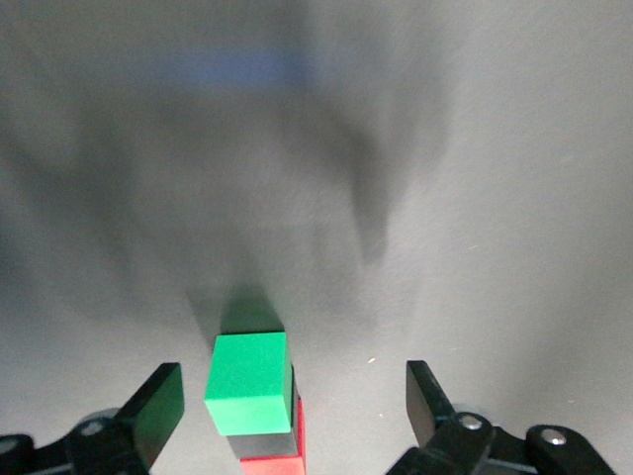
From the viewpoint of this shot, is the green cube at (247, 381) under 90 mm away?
Nope.
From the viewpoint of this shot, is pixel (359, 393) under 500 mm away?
Yep.
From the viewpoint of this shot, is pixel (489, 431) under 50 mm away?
Nope.
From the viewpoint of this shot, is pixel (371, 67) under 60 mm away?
Nope.
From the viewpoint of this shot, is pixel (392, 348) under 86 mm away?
Nope.
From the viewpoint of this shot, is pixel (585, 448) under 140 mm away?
Yep.
